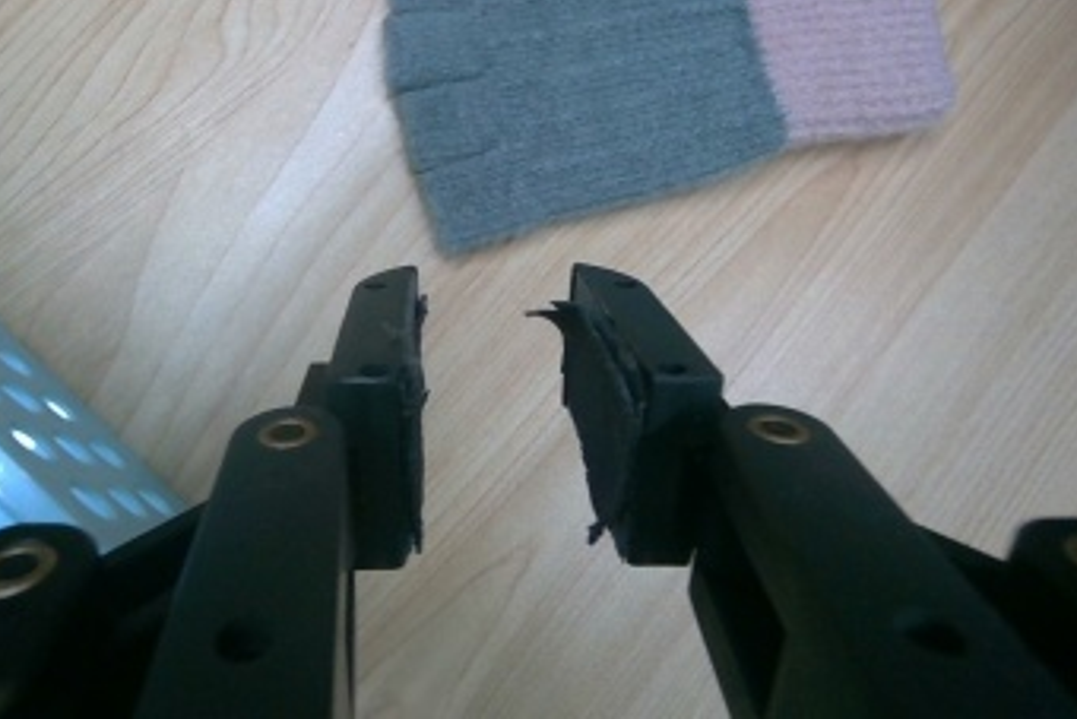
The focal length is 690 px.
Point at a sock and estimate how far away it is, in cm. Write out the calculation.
Pixel: (600, 80)
Opposite edges: (397, 106), (948, 106)
Apparent size = 948 − 397 = 551 px
Real size ≈ 15.0 cm
Depth = focal length × real size ÷ apparent size = 690 × 15.0 ÷ 551 = 18.8 cm
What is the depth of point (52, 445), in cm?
12.5
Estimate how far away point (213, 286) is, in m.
0.180
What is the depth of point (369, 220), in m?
0.185
